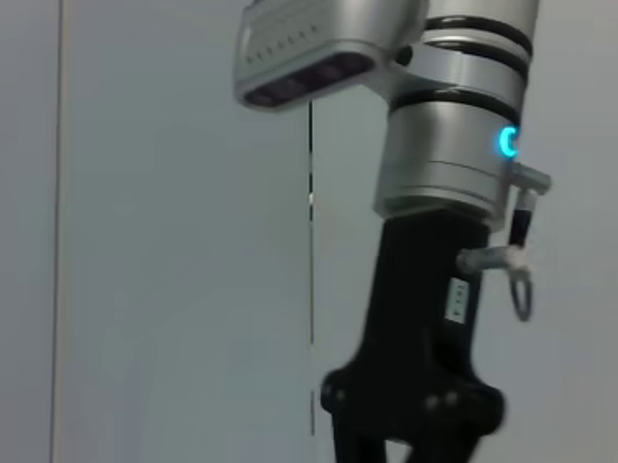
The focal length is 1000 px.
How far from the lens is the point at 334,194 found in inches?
41.07

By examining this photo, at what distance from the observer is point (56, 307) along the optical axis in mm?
672

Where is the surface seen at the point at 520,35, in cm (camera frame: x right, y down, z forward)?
(9.5, -8.9, 46.7)

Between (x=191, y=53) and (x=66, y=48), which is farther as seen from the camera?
(x=191, y=53)

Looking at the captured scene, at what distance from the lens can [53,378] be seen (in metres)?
0.66

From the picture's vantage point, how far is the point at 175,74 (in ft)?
2.72

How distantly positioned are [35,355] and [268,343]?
1.086 feet

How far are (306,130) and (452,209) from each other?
61.8cm

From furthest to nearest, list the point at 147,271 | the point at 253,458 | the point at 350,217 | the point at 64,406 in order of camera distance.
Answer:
the point at 350,217
the point at 253,458
the point at 147,271
the point at 64,406

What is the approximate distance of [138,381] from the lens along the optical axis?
75.3cm

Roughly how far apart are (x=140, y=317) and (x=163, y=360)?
0.150 feet

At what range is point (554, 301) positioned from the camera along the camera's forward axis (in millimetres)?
952

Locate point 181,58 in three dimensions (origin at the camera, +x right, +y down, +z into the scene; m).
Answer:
(-0.108, -0.147, 0.842)

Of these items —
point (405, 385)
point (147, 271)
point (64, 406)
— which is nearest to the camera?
point (405, 385)

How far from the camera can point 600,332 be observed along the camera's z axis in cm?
93.6

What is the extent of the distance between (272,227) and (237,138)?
0.10 meters

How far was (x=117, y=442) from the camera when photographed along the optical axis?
2.378 feet

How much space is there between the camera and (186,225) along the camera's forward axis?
82.8 centimetres

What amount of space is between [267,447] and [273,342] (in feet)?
0.32

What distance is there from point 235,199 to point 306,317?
179 mm

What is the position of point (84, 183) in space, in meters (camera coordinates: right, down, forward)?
(-0.161, -0.035, 0.708)

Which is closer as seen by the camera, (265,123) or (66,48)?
(66,48)
